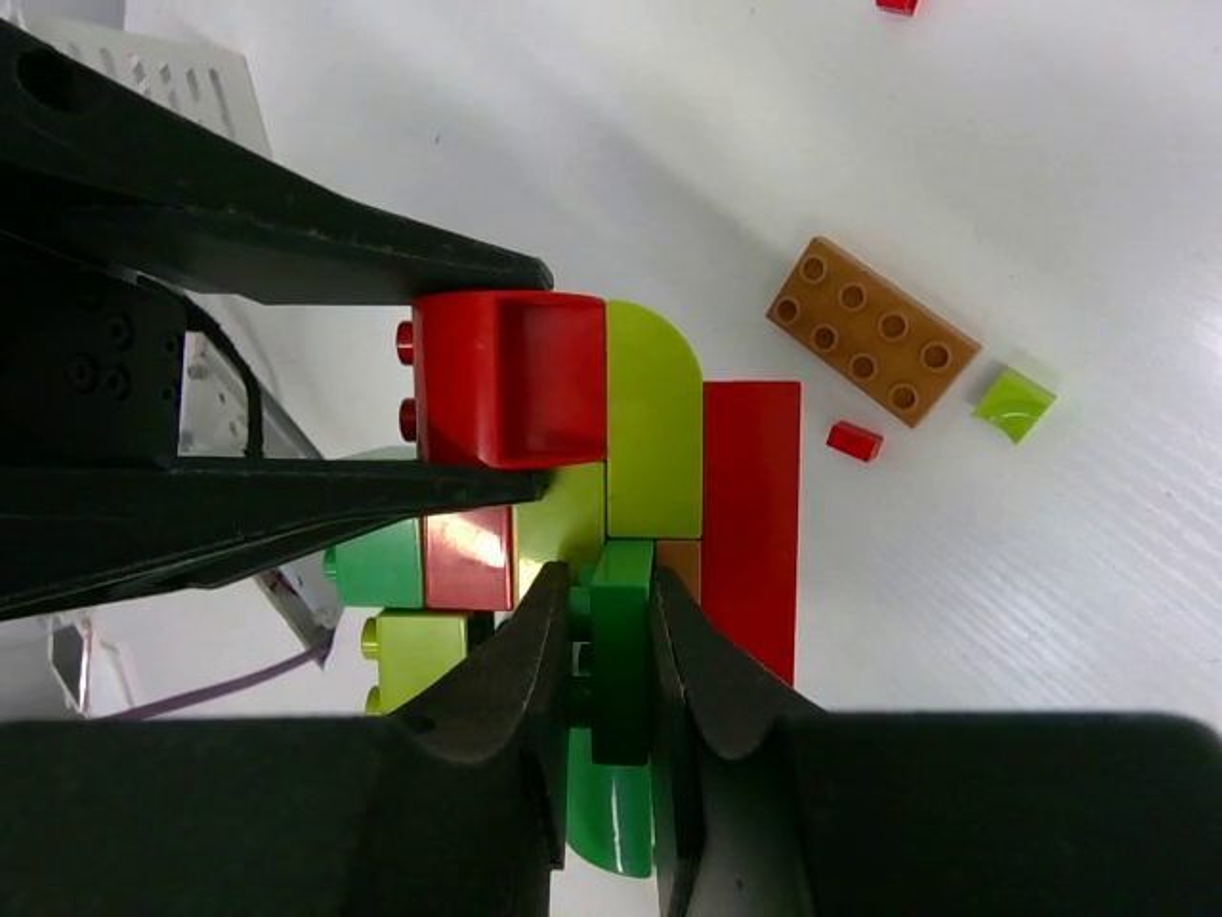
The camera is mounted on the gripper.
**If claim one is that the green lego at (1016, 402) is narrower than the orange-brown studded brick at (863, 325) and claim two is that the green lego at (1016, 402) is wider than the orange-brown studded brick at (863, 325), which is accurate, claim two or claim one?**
claim one

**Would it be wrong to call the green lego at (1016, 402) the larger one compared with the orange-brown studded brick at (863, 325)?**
yes

